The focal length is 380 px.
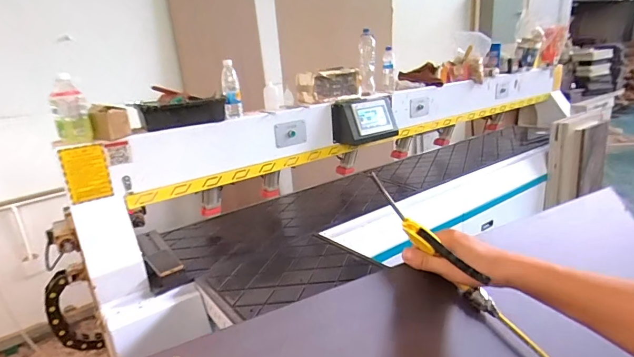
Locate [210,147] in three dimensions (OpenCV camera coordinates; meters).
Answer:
(-0.411, -0.119, 1.491)

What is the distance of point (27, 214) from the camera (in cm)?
209.3

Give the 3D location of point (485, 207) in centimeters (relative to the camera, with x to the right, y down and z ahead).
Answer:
(92.9, 15.8, 212.3)

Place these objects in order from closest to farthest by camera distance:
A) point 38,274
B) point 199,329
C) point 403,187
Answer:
1. point 199,329
2. point 403,187
3. point 38,274

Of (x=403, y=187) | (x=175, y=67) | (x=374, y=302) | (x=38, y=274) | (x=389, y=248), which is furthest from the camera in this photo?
(x=175, y=67)

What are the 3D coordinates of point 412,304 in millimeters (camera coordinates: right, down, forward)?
(123, 162, 497)

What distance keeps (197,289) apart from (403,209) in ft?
3.239

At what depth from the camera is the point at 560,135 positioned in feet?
8.077

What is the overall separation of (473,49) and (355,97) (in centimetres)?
94.2

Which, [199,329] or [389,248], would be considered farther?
[389,248]

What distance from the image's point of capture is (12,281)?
6.759 feet

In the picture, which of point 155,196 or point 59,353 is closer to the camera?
point 155,196

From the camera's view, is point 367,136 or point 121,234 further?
point 367,136

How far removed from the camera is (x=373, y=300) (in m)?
0.476

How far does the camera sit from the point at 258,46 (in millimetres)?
2484

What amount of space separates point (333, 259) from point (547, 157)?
195.2 centimetres

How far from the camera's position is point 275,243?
143.0 centimetres

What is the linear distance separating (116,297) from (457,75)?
6.452ft

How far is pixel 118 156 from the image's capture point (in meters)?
1.236

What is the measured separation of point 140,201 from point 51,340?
1325 mm

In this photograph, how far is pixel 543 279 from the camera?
0.448 meters

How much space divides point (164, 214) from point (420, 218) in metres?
1.453

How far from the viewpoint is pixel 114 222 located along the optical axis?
122.4cm
